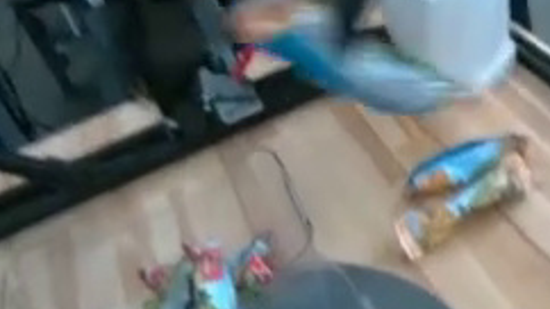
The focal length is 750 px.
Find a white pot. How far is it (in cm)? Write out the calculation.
Position in the image: (446, 21)
Edges: (384, 19), (508, 7)
Size in pixels = sqrt((508 - 384)^2 + (19 - 7)^2) = 125 px
Physical size: about 12.9 cm
Distance from the camera = focal length * physical size / size in pixels = 750 * 12.9 / 125 = 77.4 cm
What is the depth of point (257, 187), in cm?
79.5
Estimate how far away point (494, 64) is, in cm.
80.0
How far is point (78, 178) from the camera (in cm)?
83.7
